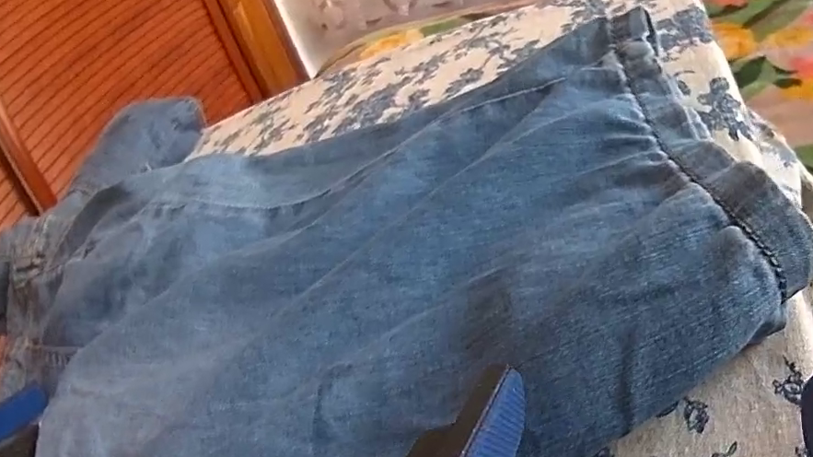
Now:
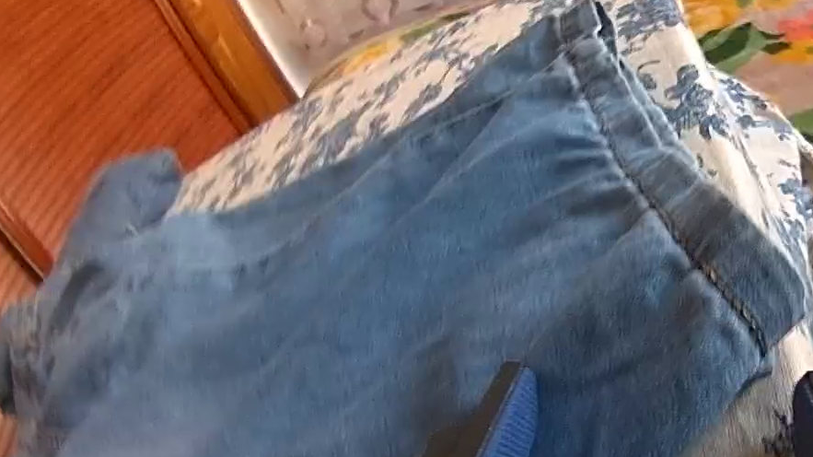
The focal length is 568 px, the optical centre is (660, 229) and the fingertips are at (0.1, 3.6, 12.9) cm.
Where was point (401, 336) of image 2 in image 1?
[450, 273]
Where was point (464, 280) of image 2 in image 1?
[514, 231]
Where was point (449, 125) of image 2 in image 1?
[500, 101]
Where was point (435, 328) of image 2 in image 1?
[484, 267]
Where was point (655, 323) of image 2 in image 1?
[694, 260]
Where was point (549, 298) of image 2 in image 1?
[597, 245]
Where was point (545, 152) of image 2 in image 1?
[596, 131]
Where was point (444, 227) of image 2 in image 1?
[498, 183]
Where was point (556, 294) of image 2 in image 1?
[604, 243]
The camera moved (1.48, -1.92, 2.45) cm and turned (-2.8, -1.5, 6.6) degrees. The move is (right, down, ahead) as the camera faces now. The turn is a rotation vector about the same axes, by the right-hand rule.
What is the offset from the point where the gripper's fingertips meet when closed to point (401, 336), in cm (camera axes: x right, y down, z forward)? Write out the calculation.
Same point in image 1: (450, 273)
Lens distortion: too large to triangulate
Depth ≈ 15.6 cm
Right of the camera ≈ -7.8 cm
Down from the camera ≈ 3.2 cm
Offset = (right, down, depth) - fingertips = (-7.8, 3.2, 15.6) - (0.1, 3.6, 12.9) = (-7.9, -0.4, 2.7) cm
Between the fingers? no
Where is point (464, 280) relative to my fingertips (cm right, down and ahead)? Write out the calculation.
Same point in image 1: (514, 231)
Lens distortion: too large to triangulate
Depth ≈ 16.2 cm
Right of the camera ≈ -5.9 cm
Down from the camera ≈ 1.5 cm
Offset = (right, down, depth) - fingertips = (-5.9, 1.5, 16.2) - (0.1, 3.6, 12.9) = (-6.0, -2.1, 3.3) cm
Between the fingers? no
